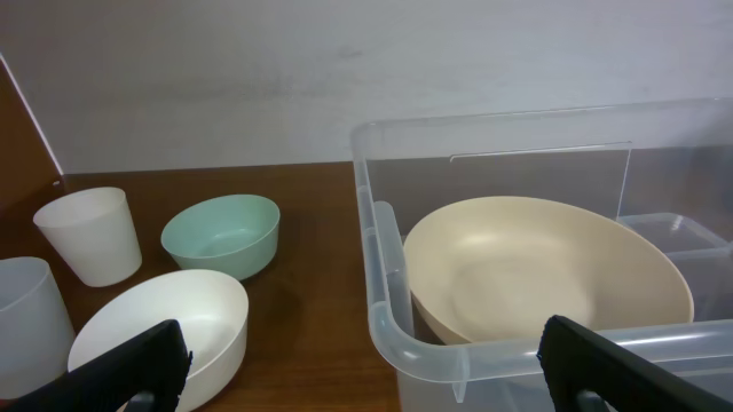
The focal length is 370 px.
Q1. If a spotlight crossed the photo starting at the left edge, would it light the white bowl at (191, 296) before or after lighting the centre?
(A) after
(B) before
A1. B

Q2. To move the mint green bowl at (220, 236) away from the middle of the image, do I slide it right or left?
(A) left
(B) right
A2. A

